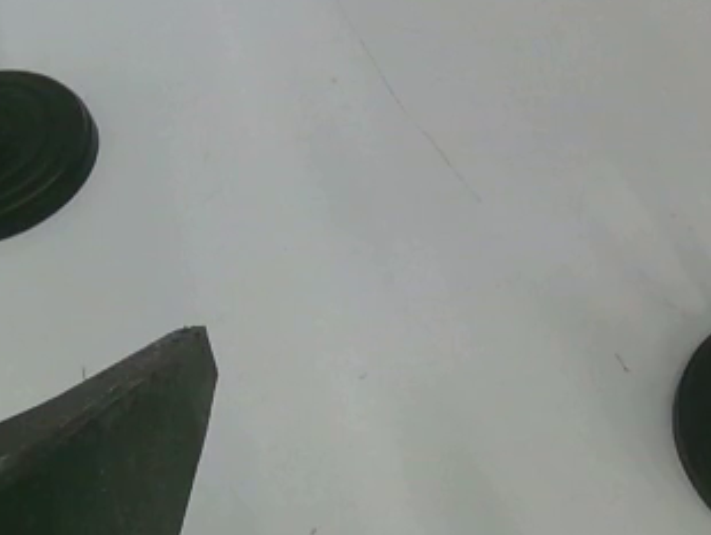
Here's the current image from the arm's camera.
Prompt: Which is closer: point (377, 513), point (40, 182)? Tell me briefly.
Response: point (377, 513)

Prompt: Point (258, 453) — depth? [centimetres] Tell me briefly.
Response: 39.3 cm.

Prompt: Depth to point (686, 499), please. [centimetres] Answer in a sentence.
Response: I'd say 35.8 cm.

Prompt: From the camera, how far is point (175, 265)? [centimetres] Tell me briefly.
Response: 45.3 cm or so.

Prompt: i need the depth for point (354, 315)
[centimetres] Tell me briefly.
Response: Depth: 42.6 cm.

